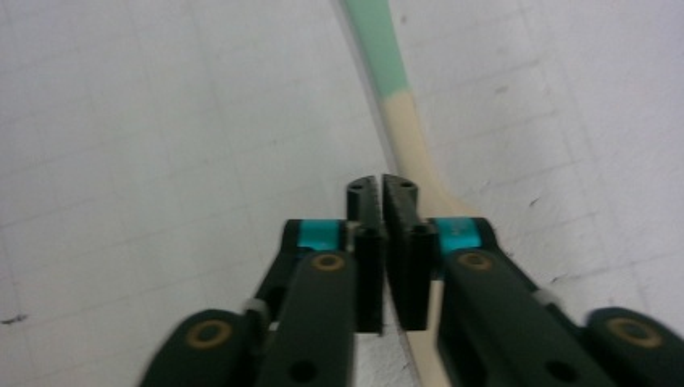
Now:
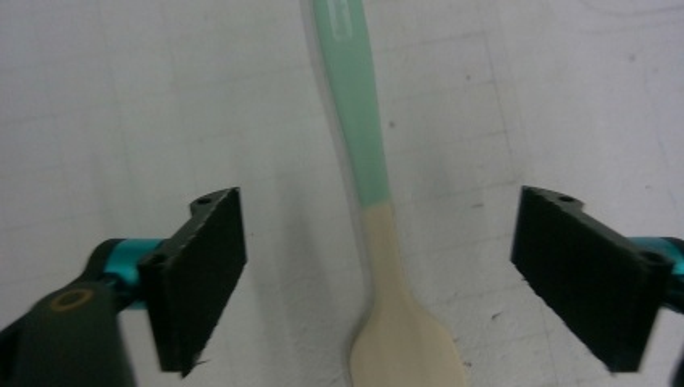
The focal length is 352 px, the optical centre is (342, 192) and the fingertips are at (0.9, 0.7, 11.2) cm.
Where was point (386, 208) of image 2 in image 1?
[406, 98]
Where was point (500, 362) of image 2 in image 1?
[544, 249]
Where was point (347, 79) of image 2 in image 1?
out of view
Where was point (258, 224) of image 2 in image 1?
[280, 133]
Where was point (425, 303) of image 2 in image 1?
[457, 196]
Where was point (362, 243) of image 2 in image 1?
[385, 137]
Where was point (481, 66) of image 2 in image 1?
out of view
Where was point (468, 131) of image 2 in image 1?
[483, 16]
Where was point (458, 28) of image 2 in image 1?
out of view
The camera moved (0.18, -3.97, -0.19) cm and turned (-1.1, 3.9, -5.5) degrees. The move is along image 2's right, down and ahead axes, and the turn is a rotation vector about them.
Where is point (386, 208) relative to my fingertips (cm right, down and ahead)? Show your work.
In image 1: (406, 98)
Lens distortion: small
Without the rotation = (406, 98) rotated by (1.1, -3.9, 5.5) degrees = (391, 97)
Disparity in y = 97 − 208 = -111 px
Pixels from centre = 97 − 192 = -95 px
Depth = (focal length × move down − pixels from centre × move ahead) ÷ disparity = (352 × (-3.97) − (-95) × (-0.19)) ÷ (-111) = (-1397.44 − 18.05) ÷ (-111) = -1415.49 ÷ (-111) = 12.8 cm
Right of the camera = (x − centre x) × depth ÷ focal length = (386 − 342) × 12.8 ÷ 352 = 1.6 cm
Down from the camera = (y − centre y) × depth ÷ focal length = (208 − 192) × 12.8 ÷ 352 = 0.6 cm
From the fingertips = (right, down, depth) − fingertips = (1.6, 0.6, 12.8) − (0.9, 0.7, 11.2) = (0.7, -0.1, 1.6) cm
Would the fingertips close on that exact spot? no
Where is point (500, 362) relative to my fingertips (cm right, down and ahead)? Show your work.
In image 1: (544, 249)
Lens distortion: small
Without the rotation = (544, 249) rotated by (1.1, -3.9, 5.5) degrees = (507, 257)
Disparity in y = 257 − 362 = -105 px
Pixels from centre = 257 − 192 = 65 px
Depth = (focal length × move down − pixels from centre × move ahead) ÷ disparity = (352 × (-3.97) − 65 × (-0.19)) ÷ (-105) = (-1397.44 − (-12.35)) ÷ (-105) = -1385.09 ÷ (-105) = 13.2 cm
Right of the camera = (x − centre x) × depth ÷ focal length = (500 − 342) × 13.2 ÷ 352 = 5.9 cm
Down from the camera = (y − centre y) × depth ÷ focal length = (362 − 192) × 13.2 ÷ 352 = 6.4 cm
From the fingertips = (right, down, depth) − fingertips = (5.9, 6.4, 13.2) − (0.9, 0.7, 11.2) = (5.0, 5.7, 2.0) cm
Would the fingertips close on that exact spot? no
